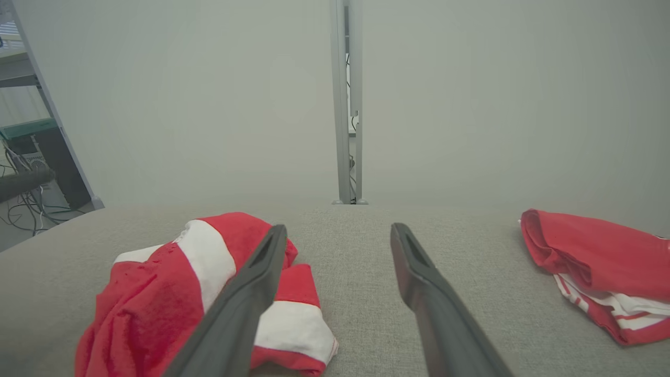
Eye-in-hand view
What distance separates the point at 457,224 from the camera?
0.386m
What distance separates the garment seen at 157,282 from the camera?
0.178m
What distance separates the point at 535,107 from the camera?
0.606m
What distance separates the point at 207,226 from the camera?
0.224m
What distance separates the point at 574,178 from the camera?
0.656m
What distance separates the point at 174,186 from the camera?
0.889m
